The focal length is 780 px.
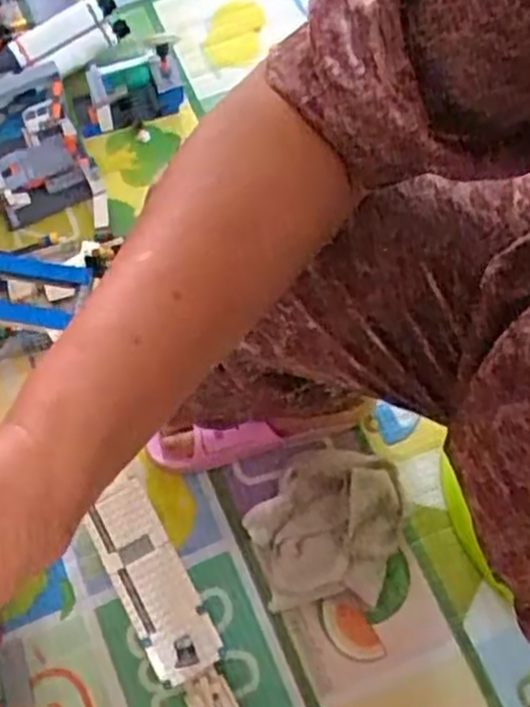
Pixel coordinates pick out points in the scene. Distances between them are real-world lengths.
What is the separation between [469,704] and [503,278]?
0.51 metres

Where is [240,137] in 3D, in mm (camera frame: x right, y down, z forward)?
(-11, -97, 343)

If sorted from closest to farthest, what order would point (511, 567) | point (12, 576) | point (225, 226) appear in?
point (12, 576)
point (225, 226)
point (511, 567)

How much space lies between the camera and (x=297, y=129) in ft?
1.14

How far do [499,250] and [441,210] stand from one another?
4.2cm

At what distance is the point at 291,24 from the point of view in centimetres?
105.6

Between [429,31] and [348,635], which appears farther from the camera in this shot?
[348,635]

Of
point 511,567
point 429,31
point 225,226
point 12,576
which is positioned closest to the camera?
point 12,576

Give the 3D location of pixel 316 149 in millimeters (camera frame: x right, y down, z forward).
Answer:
(23, -94, 356)

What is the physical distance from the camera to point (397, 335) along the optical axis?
464 millimetres

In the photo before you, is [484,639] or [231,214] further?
[484,639]

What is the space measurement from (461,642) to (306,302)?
0.50 m

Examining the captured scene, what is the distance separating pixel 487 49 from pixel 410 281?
0.551 ft

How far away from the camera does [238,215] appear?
1.114 ft

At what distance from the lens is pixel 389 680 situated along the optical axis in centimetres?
78.8

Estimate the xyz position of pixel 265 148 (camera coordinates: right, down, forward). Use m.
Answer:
(0.000, -0.091, 0.342)

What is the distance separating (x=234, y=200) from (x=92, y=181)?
637mm

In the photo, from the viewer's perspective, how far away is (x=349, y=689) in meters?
0.78

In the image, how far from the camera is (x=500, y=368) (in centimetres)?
43.2

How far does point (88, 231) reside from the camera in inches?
37.24

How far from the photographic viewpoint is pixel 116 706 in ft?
2.56

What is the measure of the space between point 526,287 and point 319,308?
114 millimetres

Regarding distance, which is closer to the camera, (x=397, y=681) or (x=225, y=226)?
(x=225, y=226)
